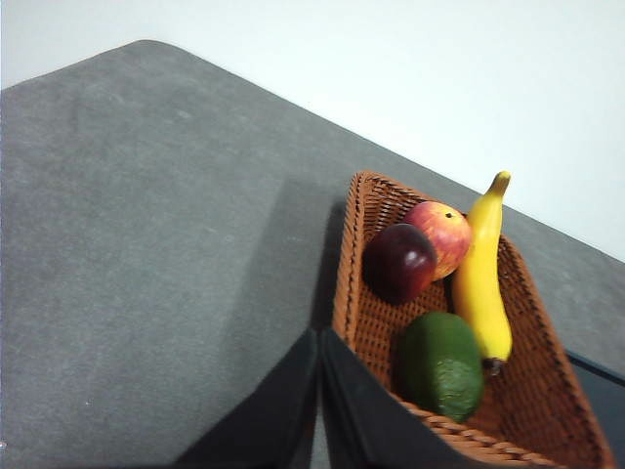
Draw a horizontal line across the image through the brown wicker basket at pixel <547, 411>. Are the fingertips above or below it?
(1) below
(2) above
(2)
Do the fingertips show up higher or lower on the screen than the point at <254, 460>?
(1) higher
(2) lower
(1)
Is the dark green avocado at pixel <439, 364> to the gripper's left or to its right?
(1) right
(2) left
(1)
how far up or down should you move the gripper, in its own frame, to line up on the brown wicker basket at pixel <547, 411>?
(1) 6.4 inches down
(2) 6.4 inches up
(1)
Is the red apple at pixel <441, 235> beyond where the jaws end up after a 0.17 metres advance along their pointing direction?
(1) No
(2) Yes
(2)
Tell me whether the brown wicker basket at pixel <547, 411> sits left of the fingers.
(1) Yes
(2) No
(2)
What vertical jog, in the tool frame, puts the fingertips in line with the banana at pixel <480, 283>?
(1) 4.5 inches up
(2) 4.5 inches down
(2)
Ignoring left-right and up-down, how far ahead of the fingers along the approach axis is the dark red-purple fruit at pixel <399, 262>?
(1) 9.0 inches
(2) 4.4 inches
(1)
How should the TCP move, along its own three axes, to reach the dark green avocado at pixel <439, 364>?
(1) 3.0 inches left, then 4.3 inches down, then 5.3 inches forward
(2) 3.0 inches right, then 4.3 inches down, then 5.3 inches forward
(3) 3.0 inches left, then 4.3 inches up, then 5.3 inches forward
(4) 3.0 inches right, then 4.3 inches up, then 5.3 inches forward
(2)
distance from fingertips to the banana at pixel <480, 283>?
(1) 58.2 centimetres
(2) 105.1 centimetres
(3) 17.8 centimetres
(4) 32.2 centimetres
(4)
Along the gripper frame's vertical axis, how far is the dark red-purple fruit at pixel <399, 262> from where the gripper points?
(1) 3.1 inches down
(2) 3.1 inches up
(1)
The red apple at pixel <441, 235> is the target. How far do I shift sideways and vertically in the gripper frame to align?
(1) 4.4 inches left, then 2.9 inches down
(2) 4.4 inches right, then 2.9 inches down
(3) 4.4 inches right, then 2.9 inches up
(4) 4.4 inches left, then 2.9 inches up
(2)
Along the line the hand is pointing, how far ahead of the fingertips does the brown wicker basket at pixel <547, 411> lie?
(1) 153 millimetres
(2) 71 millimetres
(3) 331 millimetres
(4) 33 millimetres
(1)
